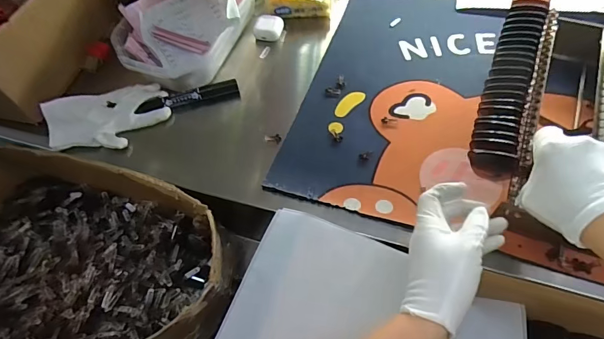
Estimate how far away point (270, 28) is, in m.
0.641
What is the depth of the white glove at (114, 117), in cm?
58.0
